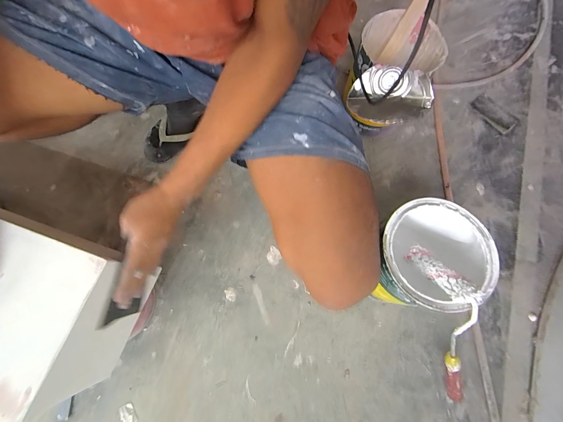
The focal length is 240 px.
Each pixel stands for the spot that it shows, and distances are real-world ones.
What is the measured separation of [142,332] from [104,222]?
276 millimetres

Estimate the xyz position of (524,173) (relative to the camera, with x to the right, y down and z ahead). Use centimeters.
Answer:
(61.7, -9.5, 62.4)

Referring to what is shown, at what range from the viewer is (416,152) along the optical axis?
0.635m

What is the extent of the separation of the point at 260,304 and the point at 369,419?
0.964ft

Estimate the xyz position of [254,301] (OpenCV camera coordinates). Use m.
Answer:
(-0.057, 0.195, 0.528)

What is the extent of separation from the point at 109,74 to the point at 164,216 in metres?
0.234

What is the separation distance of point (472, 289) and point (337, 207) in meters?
0.210

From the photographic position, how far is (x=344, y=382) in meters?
0.483

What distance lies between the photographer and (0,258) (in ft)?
1.062

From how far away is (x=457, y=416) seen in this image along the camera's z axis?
467mm

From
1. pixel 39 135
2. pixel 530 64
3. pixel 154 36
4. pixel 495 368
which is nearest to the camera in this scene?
pixel 154 36

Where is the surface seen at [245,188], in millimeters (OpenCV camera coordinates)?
(-87, -54, 602)

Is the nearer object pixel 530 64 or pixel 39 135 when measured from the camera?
pixel 39 135

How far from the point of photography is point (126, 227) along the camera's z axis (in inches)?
13.41

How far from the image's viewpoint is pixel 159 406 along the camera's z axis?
18.94 inches

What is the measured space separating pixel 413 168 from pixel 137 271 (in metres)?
0.632

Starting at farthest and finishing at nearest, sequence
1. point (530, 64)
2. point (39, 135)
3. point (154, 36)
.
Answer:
point (530, 64) > point (39, 135) > point (154, 36)

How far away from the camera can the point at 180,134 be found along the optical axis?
0.595 metres

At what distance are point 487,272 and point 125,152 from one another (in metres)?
0.803

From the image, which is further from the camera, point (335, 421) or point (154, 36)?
point (335, 421)

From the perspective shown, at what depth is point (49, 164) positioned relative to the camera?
0.631 meters

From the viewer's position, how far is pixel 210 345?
1.661 ft

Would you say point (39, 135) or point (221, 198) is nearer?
point (39, 135)
